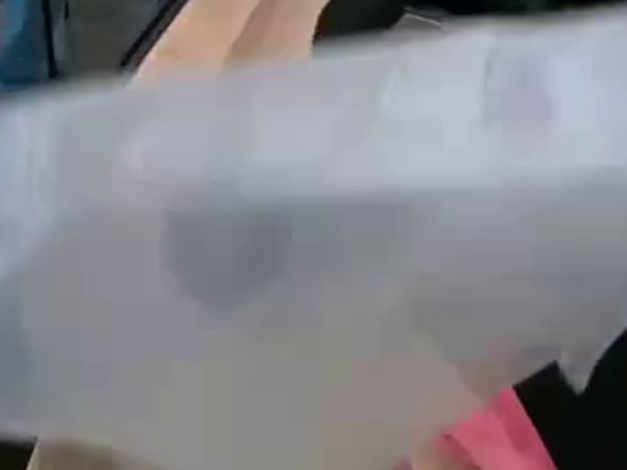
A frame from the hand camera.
Q: Where do I need to move, side to side and up and down, to be pointing at the cloth located at (491,439)?
A: The horizontal and vertical correction to target the cloth located at (491,439) is 110 millimeters right and 150 millimeters down.
Q: Along the approach vector, what's the offset from the TCP to the cloth located at (491,439)?
A: The forward distance from the fingertips along the gripper's axis to the cloth located at (491,439) is 125 millimeters.
